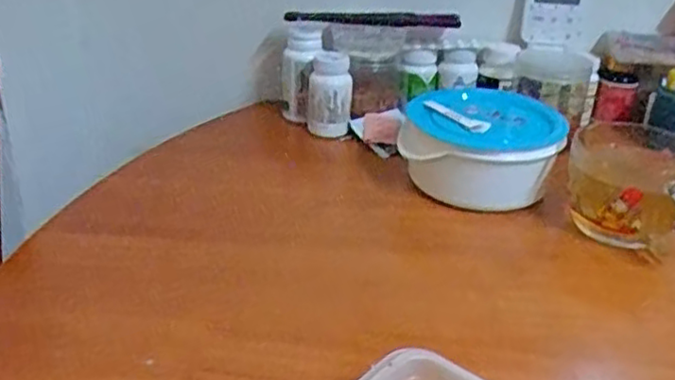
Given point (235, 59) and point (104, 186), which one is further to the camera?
point (235, 59)

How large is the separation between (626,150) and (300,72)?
0.381 meters

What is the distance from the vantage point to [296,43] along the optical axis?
804 mm

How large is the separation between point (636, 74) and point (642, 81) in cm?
1.2

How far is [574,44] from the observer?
2.765ft

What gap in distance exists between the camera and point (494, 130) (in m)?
0.628

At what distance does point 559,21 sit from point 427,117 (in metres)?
0.294

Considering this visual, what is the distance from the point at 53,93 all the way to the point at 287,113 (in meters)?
0.297

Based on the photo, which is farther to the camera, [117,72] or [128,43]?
[117,72]

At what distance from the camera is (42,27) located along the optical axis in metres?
0.673

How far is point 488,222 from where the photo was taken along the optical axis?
0.615 meters

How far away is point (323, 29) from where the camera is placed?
2.622 ft

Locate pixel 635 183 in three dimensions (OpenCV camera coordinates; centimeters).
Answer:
(24.6, -0.5, 54.0)

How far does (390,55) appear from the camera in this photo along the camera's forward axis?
818 mm

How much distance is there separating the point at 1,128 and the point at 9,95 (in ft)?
0.398

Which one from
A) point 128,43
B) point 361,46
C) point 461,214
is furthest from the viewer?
point 361,46

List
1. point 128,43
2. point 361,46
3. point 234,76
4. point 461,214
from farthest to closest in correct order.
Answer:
point 234,76, point 361,46, point 128,43, point 461,214

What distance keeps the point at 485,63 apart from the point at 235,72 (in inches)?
13.08

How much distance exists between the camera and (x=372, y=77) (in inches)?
31.64

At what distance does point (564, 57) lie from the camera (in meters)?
0.845

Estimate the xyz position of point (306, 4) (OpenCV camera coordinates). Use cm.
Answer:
(-3.8, -22.9, 80.8)

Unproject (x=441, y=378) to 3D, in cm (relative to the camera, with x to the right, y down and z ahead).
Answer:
(5.7, 10.3, 36.0)

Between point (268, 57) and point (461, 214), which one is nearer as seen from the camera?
point (461, 214)
